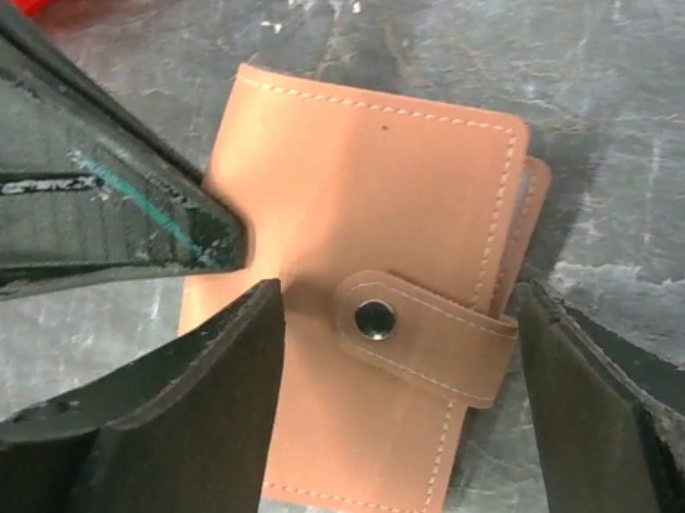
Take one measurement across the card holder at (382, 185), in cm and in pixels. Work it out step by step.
Actual size ≈ 10.2 cm
Edges: (308, 505), (395, 95)
Apparent size = √((395 − 308)² + (505 − 95)²) = 419 px
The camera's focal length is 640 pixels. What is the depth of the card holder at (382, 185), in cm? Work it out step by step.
Distance = focal length × actual size ÷ apparent size = 640 × 10.2 ÷ 419 = 15.6 cm
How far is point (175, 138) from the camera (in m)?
0.23
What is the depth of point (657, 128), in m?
0.16
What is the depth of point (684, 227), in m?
0.15
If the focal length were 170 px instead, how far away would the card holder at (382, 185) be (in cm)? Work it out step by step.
Distance = focal length × actual size ÷ apparent size = 170 × 10.2 ÷ 419 = 4.1 cm
